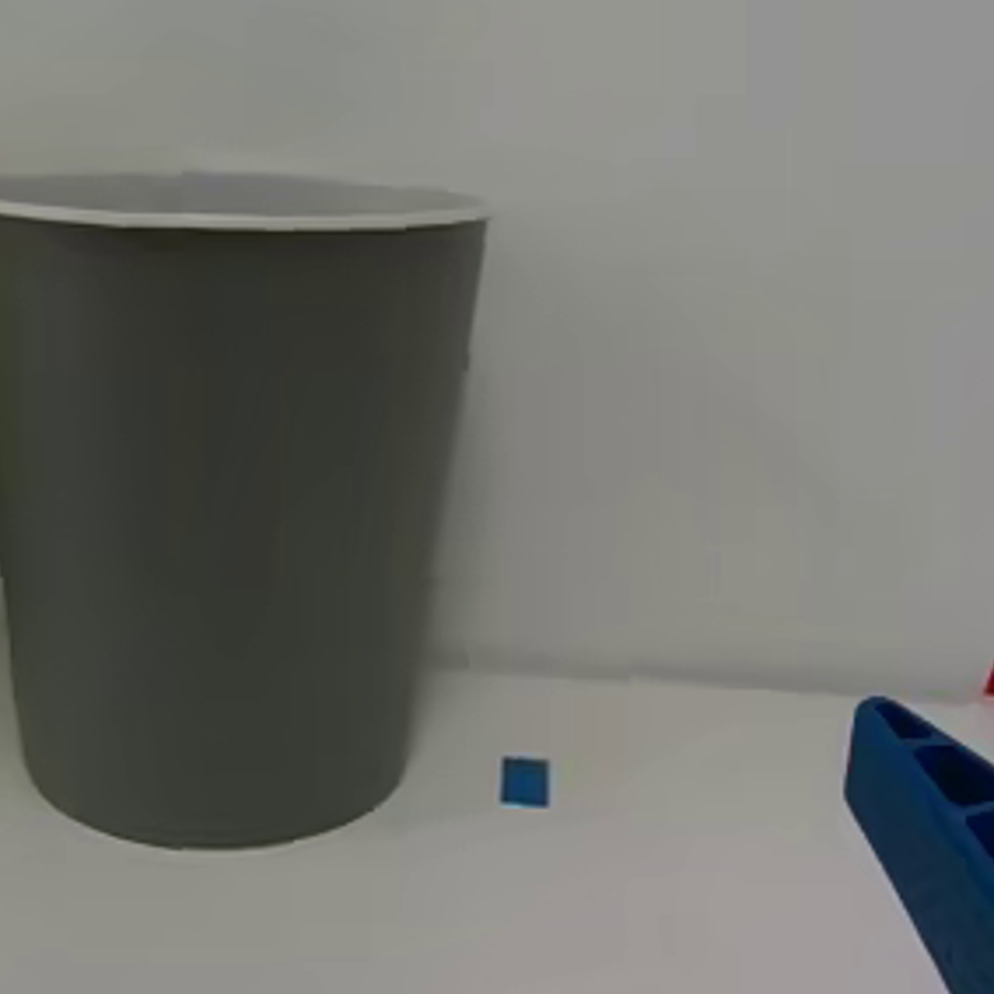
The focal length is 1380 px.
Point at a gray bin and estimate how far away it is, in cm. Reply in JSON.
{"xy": [218, 474], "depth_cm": 45.2}
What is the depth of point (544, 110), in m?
0.60
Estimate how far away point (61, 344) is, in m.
0.45
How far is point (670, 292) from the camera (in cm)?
61.3
